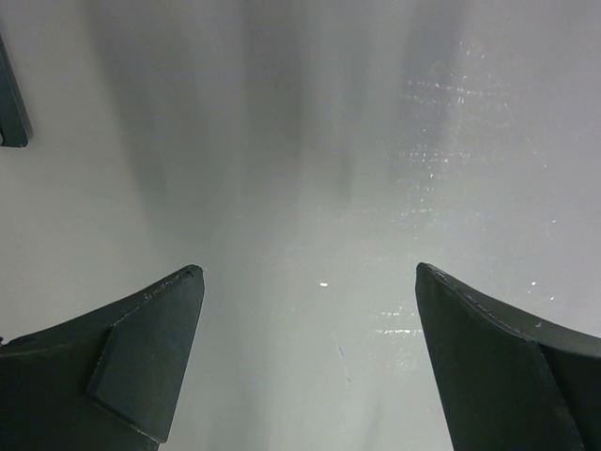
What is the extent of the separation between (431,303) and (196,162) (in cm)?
12.0

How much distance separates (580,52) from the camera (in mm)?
154

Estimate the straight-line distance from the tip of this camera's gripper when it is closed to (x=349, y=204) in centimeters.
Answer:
5.4

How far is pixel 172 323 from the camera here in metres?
0.116

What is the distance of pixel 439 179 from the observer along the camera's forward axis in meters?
0.183

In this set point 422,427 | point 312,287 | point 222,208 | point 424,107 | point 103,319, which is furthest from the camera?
point 422,427

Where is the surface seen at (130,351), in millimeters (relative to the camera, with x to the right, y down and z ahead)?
(-43, 31, 90)

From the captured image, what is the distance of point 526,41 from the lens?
150 mm

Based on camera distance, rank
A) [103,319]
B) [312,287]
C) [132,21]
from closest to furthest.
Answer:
1. [103,319]
2. [132,21]
3. [312,287]

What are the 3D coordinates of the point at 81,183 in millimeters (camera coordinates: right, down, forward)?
(-108, -21, 176)

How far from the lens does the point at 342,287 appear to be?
0.719 feet

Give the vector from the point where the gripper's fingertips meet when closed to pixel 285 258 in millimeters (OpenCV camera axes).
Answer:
(-12, -1, 56)

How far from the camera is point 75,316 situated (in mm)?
222

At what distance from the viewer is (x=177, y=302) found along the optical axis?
0.400 ft

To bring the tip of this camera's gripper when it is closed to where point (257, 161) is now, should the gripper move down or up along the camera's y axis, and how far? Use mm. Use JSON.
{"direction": "up", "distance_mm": 50}

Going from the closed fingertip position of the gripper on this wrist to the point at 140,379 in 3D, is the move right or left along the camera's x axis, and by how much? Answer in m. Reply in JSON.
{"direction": "left", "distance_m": 0.044}

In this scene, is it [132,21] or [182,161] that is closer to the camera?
[132,21]

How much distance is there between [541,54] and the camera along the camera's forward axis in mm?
153

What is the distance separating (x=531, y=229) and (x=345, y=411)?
0.193m

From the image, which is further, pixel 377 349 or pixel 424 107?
pixel 377 349

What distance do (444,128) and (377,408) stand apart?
0.224 meters

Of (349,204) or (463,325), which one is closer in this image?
(463,325)

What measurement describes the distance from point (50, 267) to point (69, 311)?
0.112ft

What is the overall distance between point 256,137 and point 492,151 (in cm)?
11.3

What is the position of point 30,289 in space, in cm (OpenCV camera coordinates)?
(-15.9, 3.7, 20.9)

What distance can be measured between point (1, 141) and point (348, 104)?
153 millimetres

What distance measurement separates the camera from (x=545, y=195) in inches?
7.50
